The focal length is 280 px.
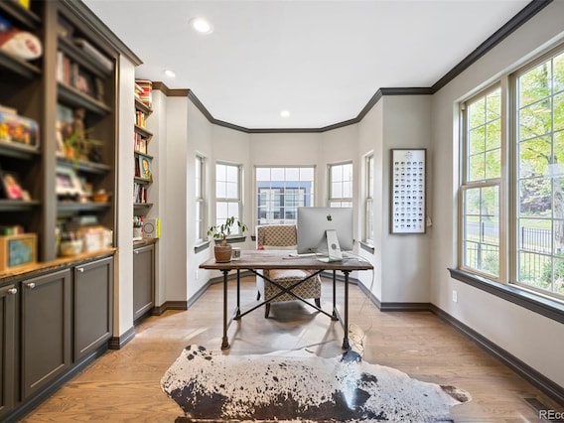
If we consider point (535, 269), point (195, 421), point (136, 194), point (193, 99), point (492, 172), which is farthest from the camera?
point (193, 99)

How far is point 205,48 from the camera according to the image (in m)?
2.46

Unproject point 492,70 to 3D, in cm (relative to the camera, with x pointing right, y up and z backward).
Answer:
(175, 118, -233)

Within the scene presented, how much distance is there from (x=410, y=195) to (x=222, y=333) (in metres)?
2.53

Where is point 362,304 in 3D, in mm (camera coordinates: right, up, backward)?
(1031, -1182, -3587)

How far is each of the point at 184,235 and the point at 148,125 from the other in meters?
1.31

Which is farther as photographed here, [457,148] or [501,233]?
[457,148]

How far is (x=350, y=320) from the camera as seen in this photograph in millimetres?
3060

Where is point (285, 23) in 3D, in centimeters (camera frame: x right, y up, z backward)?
(3, 141, -212)

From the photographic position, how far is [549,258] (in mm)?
1945

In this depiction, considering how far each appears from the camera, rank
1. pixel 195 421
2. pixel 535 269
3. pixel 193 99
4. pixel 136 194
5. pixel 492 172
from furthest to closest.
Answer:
pixel 193 99 → pixel 136 194 → pixel 492 172 → pixel 535 269 → pixel 195 421

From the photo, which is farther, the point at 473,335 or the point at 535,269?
the point at 473,335

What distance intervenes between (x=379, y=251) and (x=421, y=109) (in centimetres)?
174

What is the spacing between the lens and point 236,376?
2.03 meters

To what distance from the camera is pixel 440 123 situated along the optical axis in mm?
3114

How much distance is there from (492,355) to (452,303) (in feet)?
2.08

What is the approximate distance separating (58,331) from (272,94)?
3.05 m

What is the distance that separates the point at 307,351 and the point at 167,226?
6.88 ft

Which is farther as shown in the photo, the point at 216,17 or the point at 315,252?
the point at 315,252

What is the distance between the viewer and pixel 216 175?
15.0ft

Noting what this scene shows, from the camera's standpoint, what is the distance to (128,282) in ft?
8.47

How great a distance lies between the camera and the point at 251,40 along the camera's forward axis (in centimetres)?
234

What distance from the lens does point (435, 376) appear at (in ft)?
6.64
